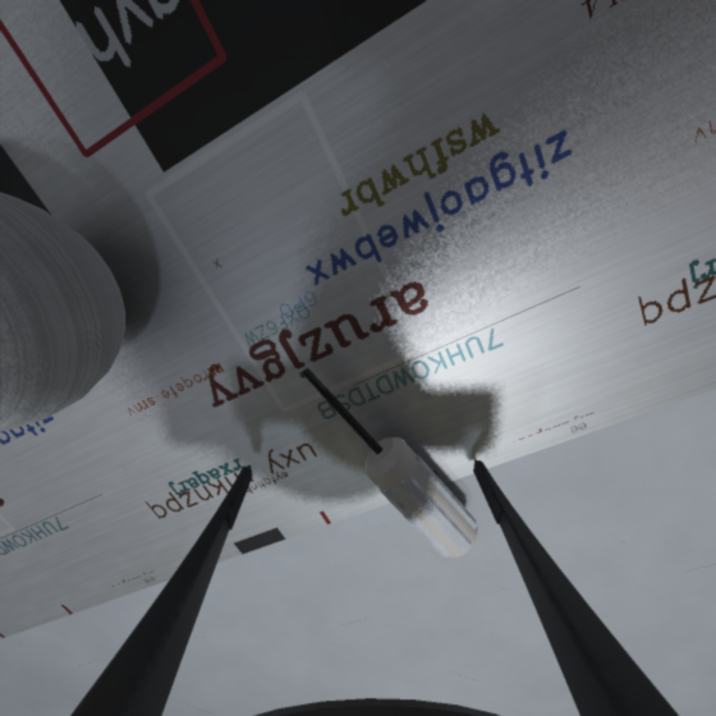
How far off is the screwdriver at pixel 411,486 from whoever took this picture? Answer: I'd estimate 0.123 m.
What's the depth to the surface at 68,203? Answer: It's 0.116 m away.
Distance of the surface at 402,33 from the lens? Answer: I'd estimate 0.095 m.
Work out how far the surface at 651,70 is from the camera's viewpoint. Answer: Around 0.095 m.
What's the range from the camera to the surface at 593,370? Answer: Maybe 0.125 m.
